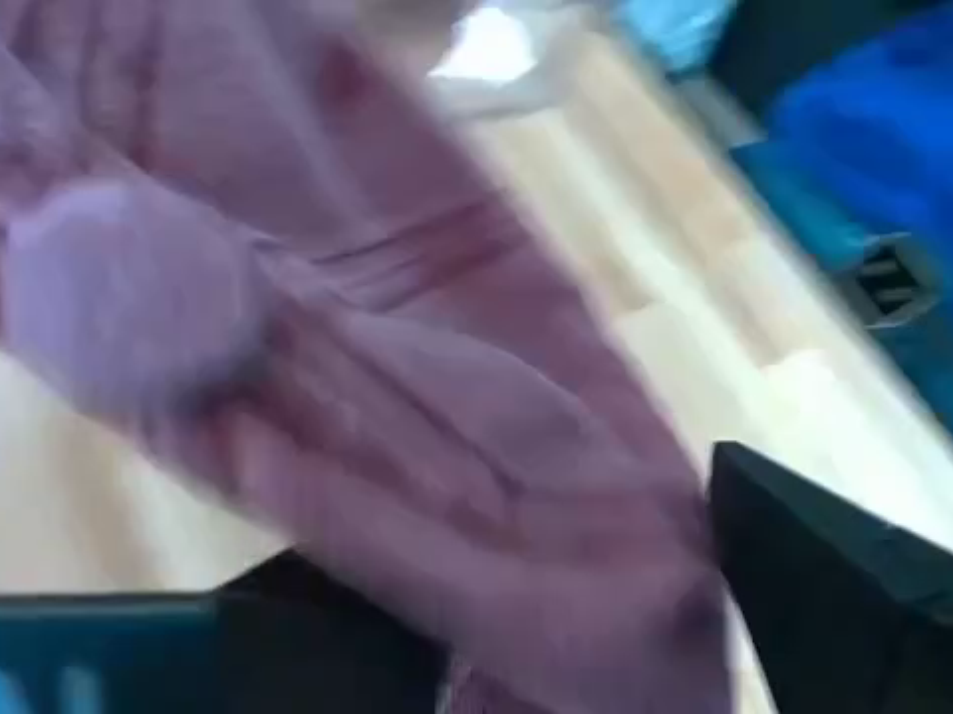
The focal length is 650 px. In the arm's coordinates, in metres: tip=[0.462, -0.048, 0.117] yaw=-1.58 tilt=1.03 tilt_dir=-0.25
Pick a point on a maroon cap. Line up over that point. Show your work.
Maroon cap: at (368, 397)
Spot straight below the gripper: (446, 631)
Error right in the image ~ -0.042 m
Error up in the image ~ 0.003 m
Image right, in the arm's axes = (cos(yaw), sin(yaw)) = (cos(-1.58), sin(-1.58)) = (-0.009, -1.000)
Image up, in the arm's axes = (-sin(yaw), cos(yaw)) = (1.000, -0.009)
Move = error right * image right + error up * image up = -0.042 * (-0.009, -1.000) + 0.003 * (1.000, -0.009) = (0.003, 0.042) m
New position = tip + move = (0.462, -0.048) + (0.003, 0.042) = (0.465, -0.006) m
Distance to move = sqrt(0.003**2 + 0.042**2) = 0.042 m
Lined up already (within 0.02 m)? 0.042 >= 0.02, so no
